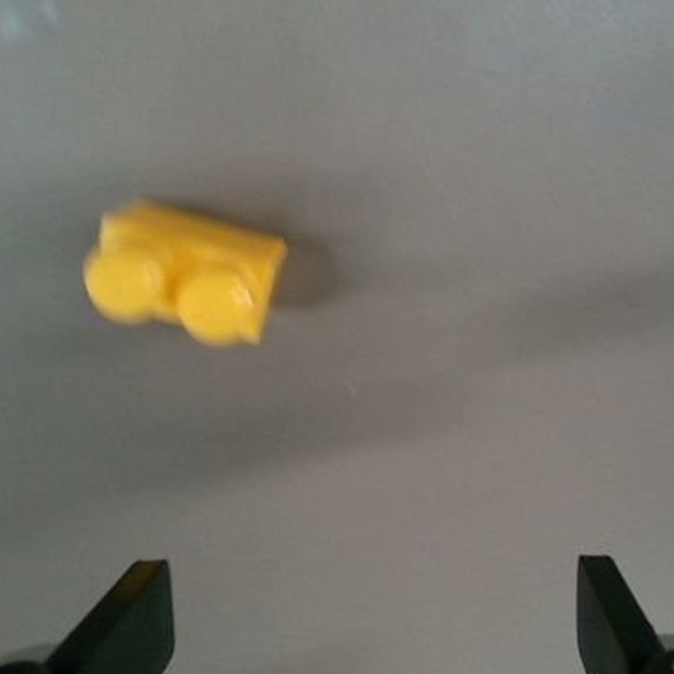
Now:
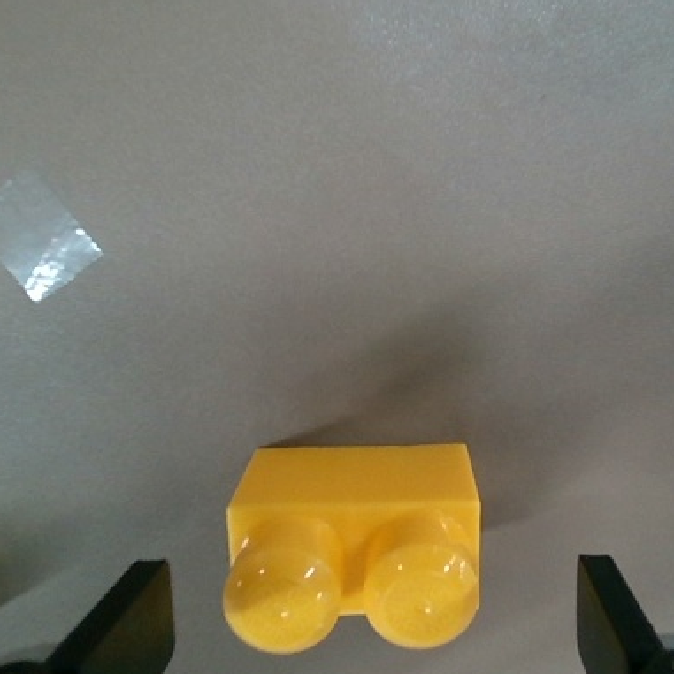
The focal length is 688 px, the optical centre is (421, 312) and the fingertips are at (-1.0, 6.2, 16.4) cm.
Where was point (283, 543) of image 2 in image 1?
[136, 249]
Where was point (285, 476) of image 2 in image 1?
[151, 215]
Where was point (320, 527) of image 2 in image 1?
[163, 248]
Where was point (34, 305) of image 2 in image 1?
out of view
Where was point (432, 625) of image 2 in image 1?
[214, 322]
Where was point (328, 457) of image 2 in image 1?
[185, 215]
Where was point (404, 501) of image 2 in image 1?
[226, 253]
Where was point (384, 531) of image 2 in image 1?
[206, 265]
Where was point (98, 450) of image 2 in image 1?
[21, 164]
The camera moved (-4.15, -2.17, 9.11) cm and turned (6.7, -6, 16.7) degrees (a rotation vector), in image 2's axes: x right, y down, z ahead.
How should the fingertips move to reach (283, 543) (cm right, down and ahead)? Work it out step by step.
Same point in image 1: (136, 249)
Lens distortion: small
Without the rotation = (136, 249) rotated by (-6.7, 6, -16.7) degrees = (221, 401)
Parallax in y = 401 − 543 = -142 px
Pixels from centre = 401 − 312 = 89 px
Depth = (focal length × move down − pixels from centre × move ahead) ÷ parallax = (688 × (-2.17) − 89 × 9.11) ÷ (-142) = (-1492.96 − 810.79) ÷ (-142) = -2303.75 ÷ (-142) = 16.2 cm
Right of the camera = (x − centre x) × depth ÷ focal length = (283 − 421) × 16.2 ÷ 688 = -3.2 cm
Down from the camera = (y − centre y) × depth ÷ focal length = (543 − 312) × 16.2 ÷ 688 = 5.4 cm
From the fingertips = (right, down, depth) − fingertips = (-3.2, 5.4, 16.2) − (-1.0, 6.2, 16.4) = (-2.2, -0.8, -0.2) cm
Between the fingers? maybe
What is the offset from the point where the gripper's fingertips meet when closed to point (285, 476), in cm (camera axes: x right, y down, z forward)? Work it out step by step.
Same point in image 1: (151, 215)
Lens distortion: small
Without the rotation = (151, 215) rotated by (-6.7, 6, -16.7) degrees = (227, 365)
Parallax in y = 365 − 476 = -111 px
Pixels from centre = 365 − 312 = 53 px
Depth = (focal length × move down − pixels from centre × move ahead) ÷ parallax = (688 × (-2.17) − 53 × 9.11) ÷ (-111) = (-1492.96 − 482.83) ÷ (-111) = -1975.79 ÷ (-111) = 17.8 cm
Right of the camera = (x − centre x) × depth ÷ focal length = (285 − 421) × 17.8 ÷ 688 = -3.5 cm
Down from the camera = (y − centre y) × depth ÷ focal length = (476 − 312) × 17.8 ÷ 688 = 4.2 cm
From the fingertips = (right, down, depth) − fingertips = (-3.5, 4.2, 17.8) − (-1.0, 6.2, 16.4) = (-2.5, -2.0, 1.4) cm
Between the fingers? no
